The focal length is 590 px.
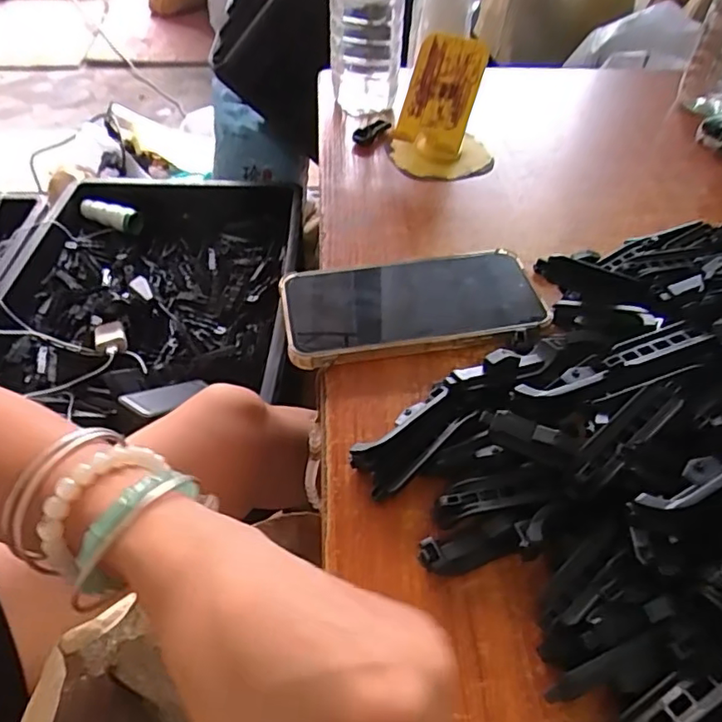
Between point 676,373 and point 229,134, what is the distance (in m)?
0.99

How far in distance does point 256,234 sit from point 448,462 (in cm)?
82.2

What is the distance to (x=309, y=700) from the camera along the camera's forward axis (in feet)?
0.49

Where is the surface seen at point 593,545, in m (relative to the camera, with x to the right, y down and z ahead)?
(0.102, 0.081, 0.259)

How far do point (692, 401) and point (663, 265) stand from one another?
13.6 centimetres

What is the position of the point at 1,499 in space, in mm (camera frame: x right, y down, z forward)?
(-143, 55, 234)

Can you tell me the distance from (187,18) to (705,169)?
2489 millimetres

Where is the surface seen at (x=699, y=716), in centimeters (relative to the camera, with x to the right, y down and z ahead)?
(12.0, 12.7, 20.9)

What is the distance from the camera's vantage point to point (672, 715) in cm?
21.4

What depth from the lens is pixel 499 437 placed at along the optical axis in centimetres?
29.0

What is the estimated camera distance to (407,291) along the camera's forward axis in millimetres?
390

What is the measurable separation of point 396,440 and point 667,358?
0.472 ft

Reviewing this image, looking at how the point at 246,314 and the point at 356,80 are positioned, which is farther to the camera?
the point at 246,314

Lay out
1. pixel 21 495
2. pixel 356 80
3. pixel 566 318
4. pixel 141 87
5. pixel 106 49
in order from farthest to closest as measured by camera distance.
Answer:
pixel 106 49 > pixel 141 87 > pixel 356 80 > pixel 566 318 > pixel 21 495

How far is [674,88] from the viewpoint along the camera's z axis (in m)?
0.64

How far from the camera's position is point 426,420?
1.017 feet

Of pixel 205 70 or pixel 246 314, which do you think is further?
pixel 205 70

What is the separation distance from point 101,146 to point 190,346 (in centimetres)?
62.9

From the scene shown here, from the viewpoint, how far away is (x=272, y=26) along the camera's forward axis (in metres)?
0.92

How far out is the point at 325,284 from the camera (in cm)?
39.6

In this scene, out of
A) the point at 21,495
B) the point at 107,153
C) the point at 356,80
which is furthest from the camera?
the point at 107,153

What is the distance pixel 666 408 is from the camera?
0.927 feet

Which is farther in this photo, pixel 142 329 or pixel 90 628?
pixel 142 329
